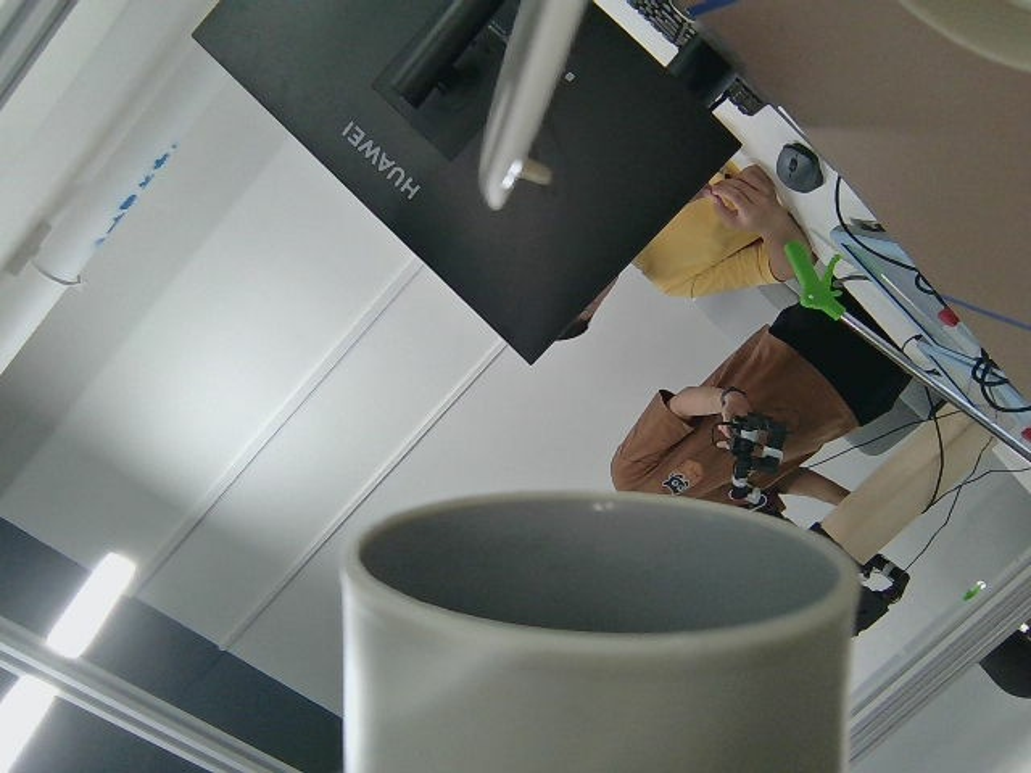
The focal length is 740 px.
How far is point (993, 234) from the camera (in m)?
0.58
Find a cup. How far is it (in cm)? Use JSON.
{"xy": [532, 632], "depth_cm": 8.7}
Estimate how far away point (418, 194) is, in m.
0.80
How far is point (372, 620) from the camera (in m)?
0.10
